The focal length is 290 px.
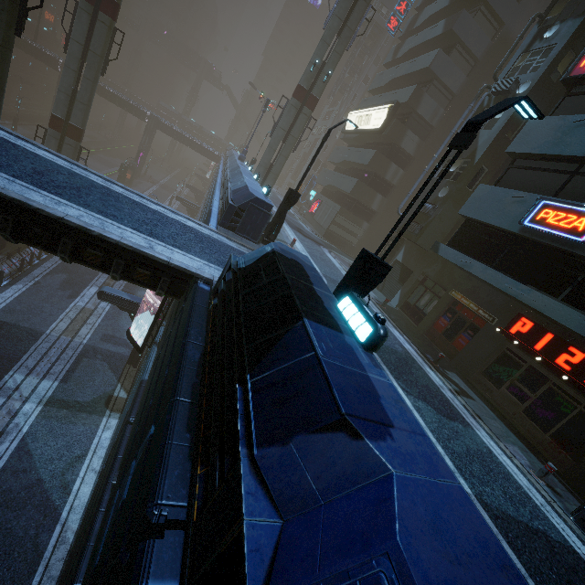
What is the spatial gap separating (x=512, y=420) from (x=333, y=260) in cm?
1387

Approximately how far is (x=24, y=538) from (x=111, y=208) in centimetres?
1252

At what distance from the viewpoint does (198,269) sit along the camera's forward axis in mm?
8555

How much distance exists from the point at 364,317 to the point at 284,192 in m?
60.7

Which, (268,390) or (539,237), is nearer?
(268,390)

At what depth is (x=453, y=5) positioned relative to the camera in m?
26.1

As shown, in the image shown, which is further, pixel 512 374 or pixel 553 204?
pixel 512 374

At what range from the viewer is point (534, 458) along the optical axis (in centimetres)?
977

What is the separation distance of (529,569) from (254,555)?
632 centimetres

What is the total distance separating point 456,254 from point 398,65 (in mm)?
28590

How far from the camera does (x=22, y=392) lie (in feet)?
48.4

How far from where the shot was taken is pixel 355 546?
1950 mm

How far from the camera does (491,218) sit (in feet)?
39.4

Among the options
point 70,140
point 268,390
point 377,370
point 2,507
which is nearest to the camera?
point 268,390

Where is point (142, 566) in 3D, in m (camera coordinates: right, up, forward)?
(-1.44, -2.63, 2.80)

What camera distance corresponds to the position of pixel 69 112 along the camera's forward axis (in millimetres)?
22625

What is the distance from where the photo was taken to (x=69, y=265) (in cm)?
2483

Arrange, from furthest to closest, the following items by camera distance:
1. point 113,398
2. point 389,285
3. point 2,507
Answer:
1. point 389,285
2. point 113,398
3. point 2,507

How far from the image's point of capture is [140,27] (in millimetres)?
78875

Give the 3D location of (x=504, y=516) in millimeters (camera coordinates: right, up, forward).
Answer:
(4488, -4759, 6203)

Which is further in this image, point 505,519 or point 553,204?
point 553,204

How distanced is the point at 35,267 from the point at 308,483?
2854 cm

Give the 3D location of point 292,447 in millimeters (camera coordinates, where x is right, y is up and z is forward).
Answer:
(4, -1415, 2672)
